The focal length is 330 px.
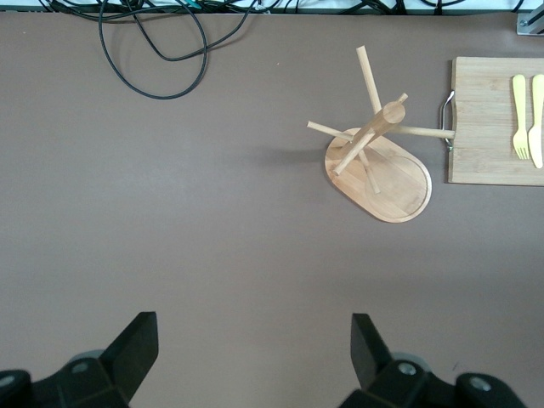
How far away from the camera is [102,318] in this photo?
0.659 meters

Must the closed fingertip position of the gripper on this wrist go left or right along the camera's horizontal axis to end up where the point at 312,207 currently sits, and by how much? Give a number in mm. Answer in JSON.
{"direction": "right", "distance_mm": 84}

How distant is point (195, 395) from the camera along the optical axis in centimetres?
65.5

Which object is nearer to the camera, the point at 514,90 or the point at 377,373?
the point at 377,373

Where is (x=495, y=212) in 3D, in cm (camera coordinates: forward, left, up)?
(63.7, -43.0, -0.9)

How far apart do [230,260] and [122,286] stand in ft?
0.738

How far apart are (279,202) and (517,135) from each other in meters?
0.466

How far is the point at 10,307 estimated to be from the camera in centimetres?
66.3

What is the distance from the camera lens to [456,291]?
0.640 meters

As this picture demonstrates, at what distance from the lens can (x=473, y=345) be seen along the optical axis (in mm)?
639

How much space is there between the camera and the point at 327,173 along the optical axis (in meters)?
0.638

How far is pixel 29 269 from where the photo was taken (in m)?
0.662

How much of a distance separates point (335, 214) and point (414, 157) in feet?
0.612

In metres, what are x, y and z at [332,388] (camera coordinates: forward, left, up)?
(0.647, -0.115, -0.357)

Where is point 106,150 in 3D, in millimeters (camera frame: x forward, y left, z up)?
(658, 338, 114)

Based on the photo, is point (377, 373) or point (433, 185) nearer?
point (377, 373)

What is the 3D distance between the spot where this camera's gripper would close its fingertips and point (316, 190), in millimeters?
501

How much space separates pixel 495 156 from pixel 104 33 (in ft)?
2.635

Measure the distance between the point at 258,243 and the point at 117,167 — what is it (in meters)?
0.321

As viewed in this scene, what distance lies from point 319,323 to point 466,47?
0.612 m

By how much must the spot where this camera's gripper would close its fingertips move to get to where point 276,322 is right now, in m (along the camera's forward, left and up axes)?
(0.486, -0.014, -0.165)

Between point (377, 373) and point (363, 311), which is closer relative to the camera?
point (377, 373)

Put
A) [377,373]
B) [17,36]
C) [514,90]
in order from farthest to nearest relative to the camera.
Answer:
1. [17,36]
2. [514,90]
3. [377,373]

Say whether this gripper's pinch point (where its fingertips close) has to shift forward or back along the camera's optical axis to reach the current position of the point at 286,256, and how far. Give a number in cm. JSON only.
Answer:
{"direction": "forward", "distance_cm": 48.5}

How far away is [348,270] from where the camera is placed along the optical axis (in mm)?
646

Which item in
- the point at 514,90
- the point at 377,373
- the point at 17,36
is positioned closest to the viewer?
the point at 377,373

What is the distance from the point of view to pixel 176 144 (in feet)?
2.147
